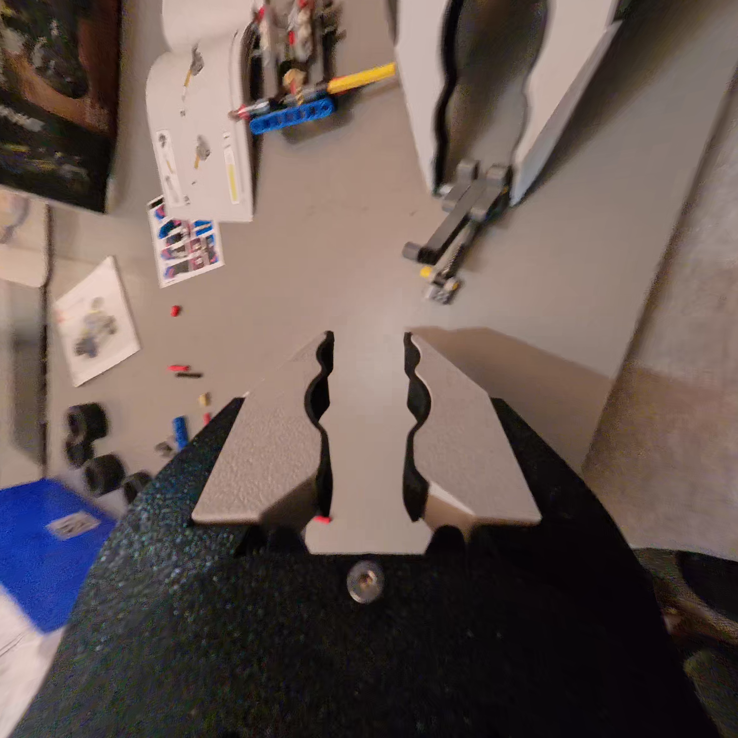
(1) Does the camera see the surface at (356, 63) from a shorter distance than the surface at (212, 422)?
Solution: No
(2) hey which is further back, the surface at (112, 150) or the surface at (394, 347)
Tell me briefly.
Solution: The surface at (112, 150), by depth.
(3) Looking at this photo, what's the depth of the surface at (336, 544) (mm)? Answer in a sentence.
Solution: Its depth is about 236 mm.
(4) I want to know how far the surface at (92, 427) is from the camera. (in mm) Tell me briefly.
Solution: Close to 342 mm.
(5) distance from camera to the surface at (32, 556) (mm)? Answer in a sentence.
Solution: I'd estimate 297 mm.
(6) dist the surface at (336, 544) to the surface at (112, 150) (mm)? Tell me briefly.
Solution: roughly 424 mm
